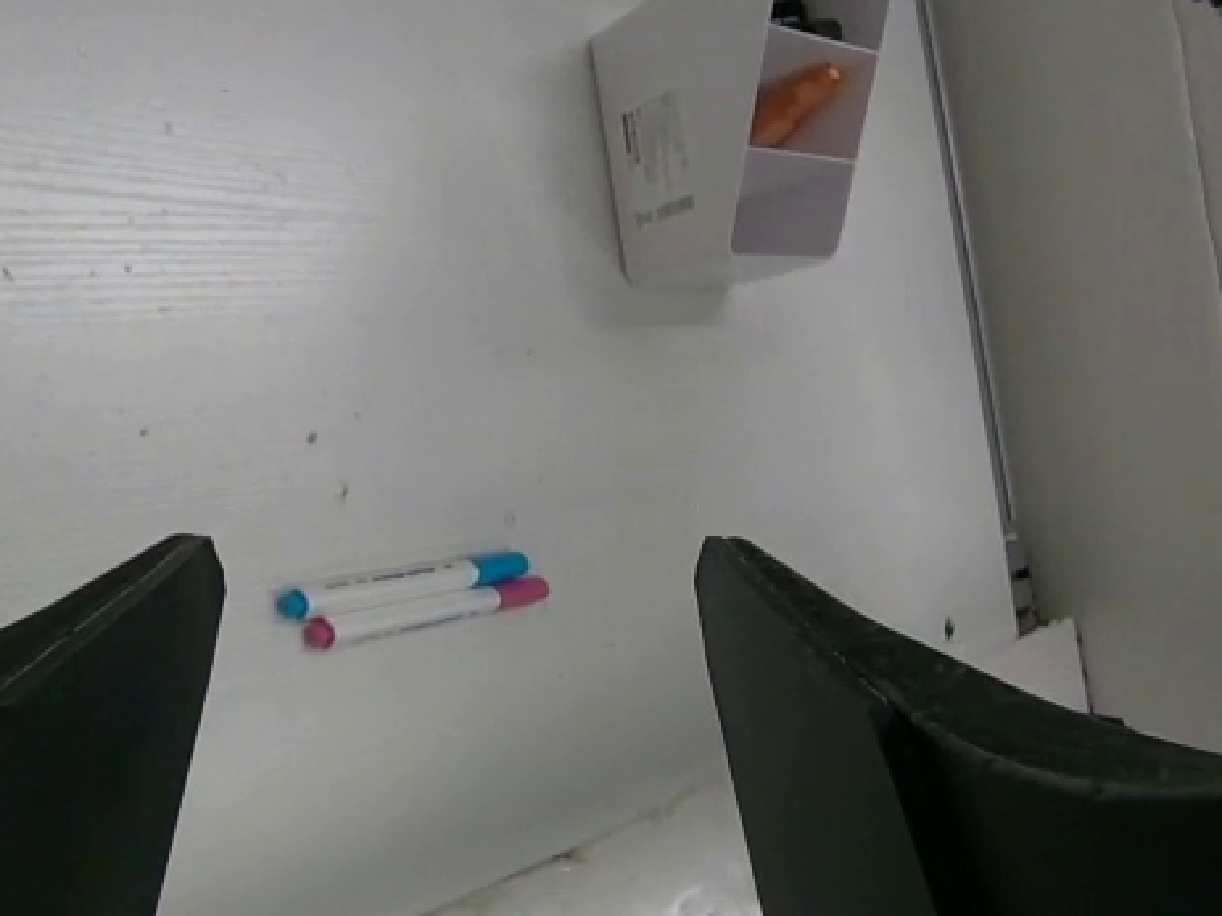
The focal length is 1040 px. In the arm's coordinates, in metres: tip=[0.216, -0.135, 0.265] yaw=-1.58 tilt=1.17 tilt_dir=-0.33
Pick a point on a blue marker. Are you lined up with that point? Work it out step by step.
Blue marker: pixel (484, 568)
Spot straight below the gripper: (27, 599)
Gap right in the image ~ 0.193 m
Gap up in the image ~ 0.017 m
Image right, in the arm's axes = (cos(yaw), sin(yaw)) = (cos(-1.58), sin(-1.58)) = (-0.009, -1.000)
Image up, in the arm's axes = (-sin(yaw), cos(yaw)) = (1.000, -0.009)
Move = gap right * image right + gap up * image up = 0.193 * (-0.009, -1.000) + 0.017 * (1.000, -0.009) = (0.015, -0.193) m
Goal = tip + move = (0.216, -0.135) + (0.015, -0.193) = (0.231, -0.328) m
Distance to move = sqrt(0.015**2 + (-0.193)**2) = 0.194 m
Lined up (within 0.02 m)? 0.194 >= 0.02, so no
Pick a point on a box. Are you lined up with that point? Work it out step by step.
Box: pixel (713, 207)
Spot straight below the gripper: (27, 599)
Gap right in the image ~ 0.281 m
Gap up in the image ~ 0.189 m
Image right, in the arm's axes = (cos(yaw), sin(yaw)) = (cos(-1.58), sin(-1.58)) = (-0.009, -1.000)
Image up, in the arm's axes = (-sin(yaw), cos(yaw)) = (1.000, -0.009)
Move = gap right * image right + gap up * image up = 0.281 * (-0.009, -1.000) + 0.189 * (1.000, -0.009) = (0.186, -0.283) m
Goal = tip + move = (0.216, -0.135) + (0.186, -0.283) = (0.402, -0.418) m
Distance to move = sqrt(0.186**2 + (-0.283)**2) = 0.339 m
Lined up (within 0.02 m)? 0.339 >= 0.02, so no
